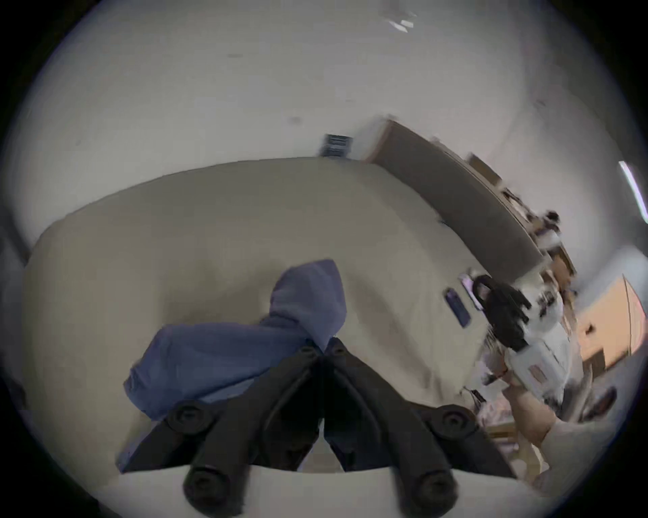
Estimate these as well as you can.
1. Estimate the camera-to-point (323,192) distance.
about 72.5 cm
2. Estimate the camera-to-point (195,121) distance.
about 49.7 cm
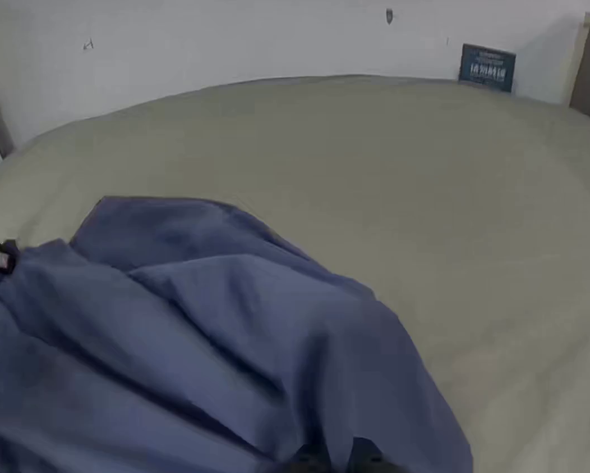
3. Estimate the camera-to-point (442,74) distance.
about 84.0 cm
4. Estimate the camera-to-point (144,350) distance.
about 17.4 cm
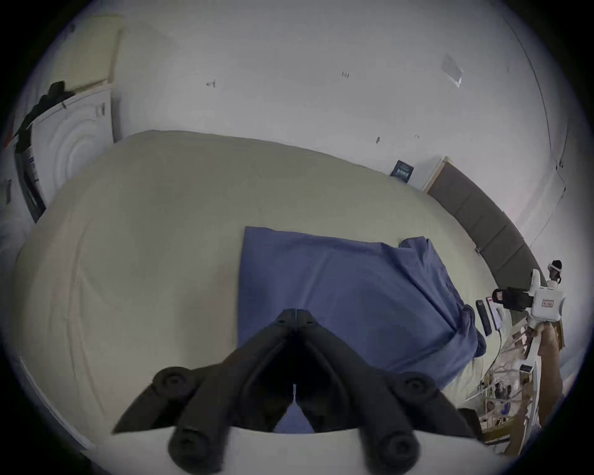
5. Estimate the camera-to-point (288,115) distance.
about 75.8 cm
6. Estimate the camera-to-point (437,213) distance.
about 80.2 cm
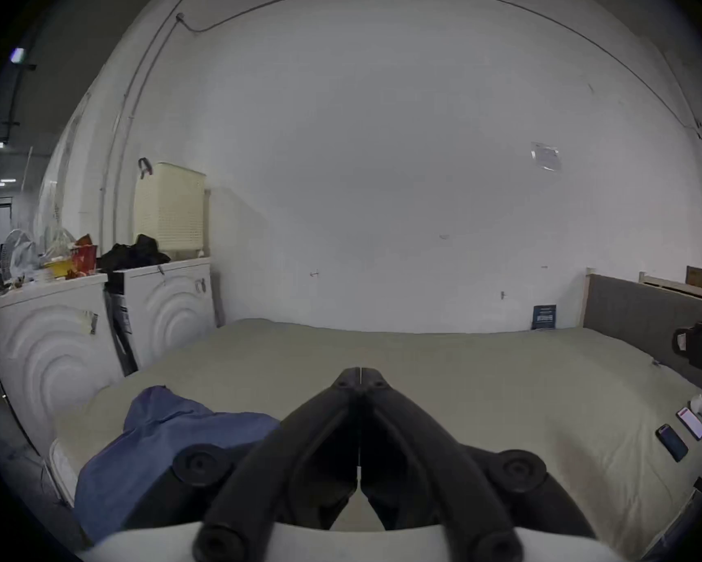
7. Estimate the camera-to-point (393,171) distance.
about 102.6 cm
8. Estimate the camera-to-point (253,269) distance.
about 122.5 cm
